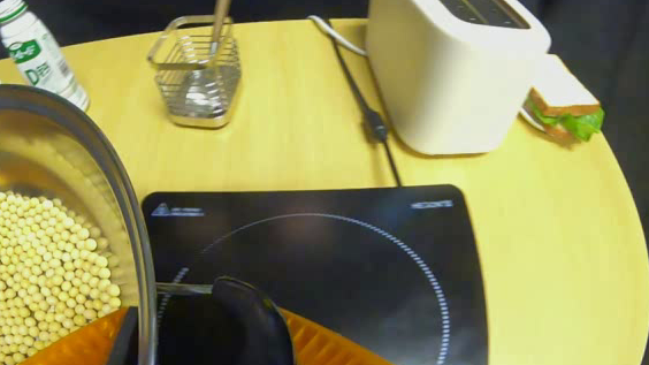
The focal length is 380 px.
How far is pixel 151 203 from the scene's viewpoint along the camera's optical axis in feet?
0.931

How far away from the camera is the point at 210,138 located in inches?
15.46

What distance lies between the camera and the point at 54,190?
0.537 ft

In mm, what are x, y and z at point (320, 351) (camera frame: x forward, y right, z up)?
(107, 3, -60)

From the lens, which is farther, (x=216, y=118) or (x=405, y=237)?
(x=216, y=118)

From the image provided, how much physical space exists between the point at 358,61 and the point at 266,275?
0.353 metres

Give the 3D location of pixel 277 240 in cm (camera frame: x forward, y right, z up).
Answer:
(27.4, -3.3, -4.9)

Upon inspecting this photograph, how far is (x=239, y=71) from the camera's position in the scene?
0.421 metres

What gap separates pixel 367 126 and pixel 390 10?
0.145 meters

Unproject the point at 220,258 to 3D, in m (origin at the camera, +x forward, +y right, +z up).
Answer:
(0.262, -0.074, -0.065)

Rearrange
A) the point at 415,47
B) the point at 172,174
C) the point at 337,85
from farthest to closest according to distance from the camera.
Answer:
the point at 337,85 > the point at 172,174 > the point at 415,47

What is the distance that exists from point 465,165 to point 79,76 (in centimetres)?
55.4

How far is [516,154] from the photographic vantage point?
387mm

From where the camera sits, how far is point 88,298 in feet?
0.477

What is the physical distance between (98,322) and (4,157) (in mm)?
135

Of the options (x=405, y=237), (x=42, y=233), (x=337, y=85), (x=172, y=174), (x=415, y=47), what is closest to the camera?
(x=42, y=233)

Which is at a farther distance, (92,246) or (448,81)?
(448,81)

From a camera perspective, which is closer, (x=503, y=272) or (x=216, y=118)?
(x=503, y=272)

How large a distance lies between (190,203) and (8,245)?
153 millimetres

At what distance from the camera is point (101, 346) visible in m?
0.091

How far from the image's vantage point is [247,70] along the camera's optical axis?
0.467 m

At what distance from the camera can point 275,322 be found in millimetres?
117

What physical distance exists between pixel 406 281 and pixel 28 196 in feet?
0.853
